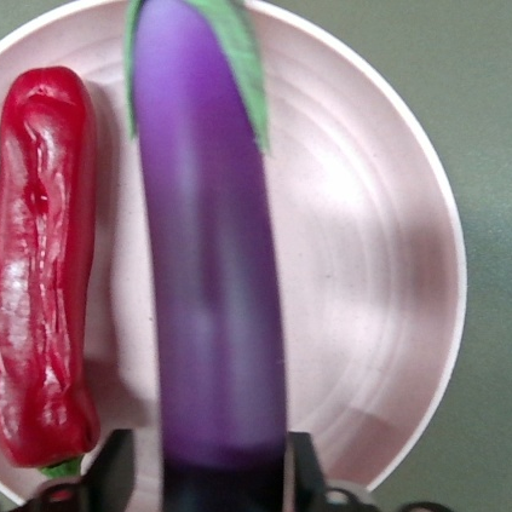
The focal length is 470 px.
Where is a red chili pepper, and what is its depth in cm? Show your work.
Location: (36, 280)
Edges: (29, 72), (37, 468)
Apparent size = √((37 - 29)² + (468 - 72)²) = 396 px
Actual size ≈ 13.2 cm
Distance = focal length · actual size / apparent size = 470 · 13.2 / 396 = 15.7 cm
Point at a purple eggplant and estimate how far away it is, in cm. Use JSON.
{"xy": [212, 303], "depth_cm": 14.2}
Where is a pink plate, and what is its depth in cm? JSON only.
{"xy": [370, 280], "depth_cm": 17.3}
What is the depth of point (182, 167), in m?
0.140
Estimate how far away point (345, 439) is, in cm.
18.0
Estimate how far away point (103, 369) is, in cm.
18.7
